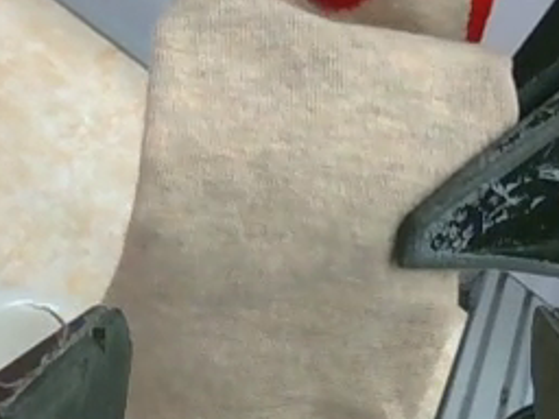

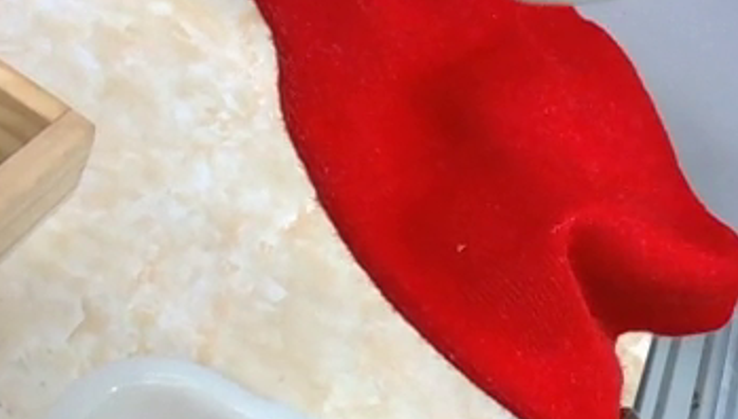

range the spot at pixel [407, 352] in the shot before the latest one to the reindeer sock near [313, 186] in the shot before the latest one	44 mm
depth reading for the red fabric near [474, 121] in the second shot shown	124 mm
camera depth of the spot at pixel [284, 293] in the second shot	549 mm
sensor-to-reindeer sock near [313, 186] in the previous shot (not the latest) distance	186 mm
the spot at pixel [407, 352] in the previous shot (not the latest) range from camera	203 mm
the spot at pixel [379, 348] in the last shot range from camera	553 mm
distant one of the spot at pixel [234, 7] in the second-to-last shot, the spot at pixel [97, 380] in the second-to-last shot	the spot at pixel [234, 7] in the second-to-last shot
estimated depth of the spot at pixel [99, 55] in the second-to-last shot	771 mm
